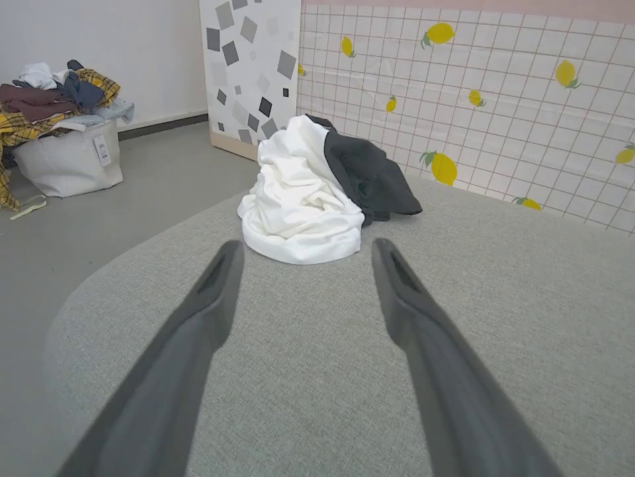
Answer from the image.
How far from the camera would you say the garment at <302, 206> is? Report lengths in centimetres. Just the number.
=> 34.3
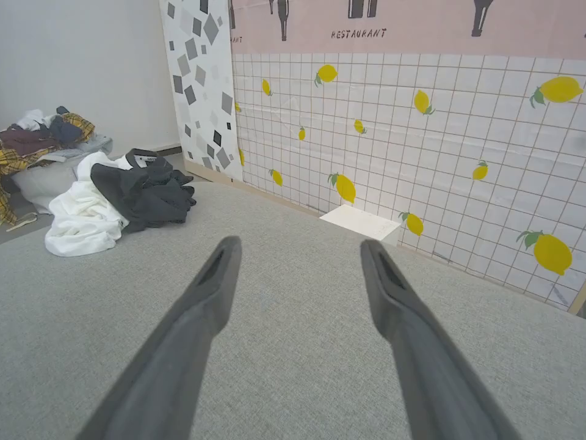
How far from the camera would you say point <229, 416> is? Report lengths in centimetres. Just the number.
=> 21.9
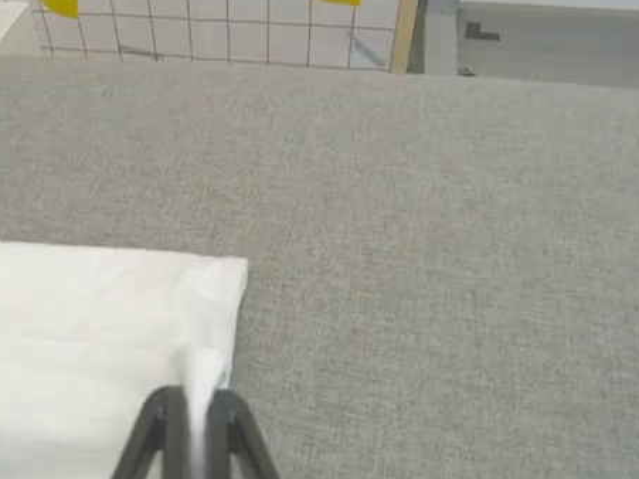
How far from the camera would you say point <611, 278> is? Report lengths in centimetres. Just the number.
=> 27.9
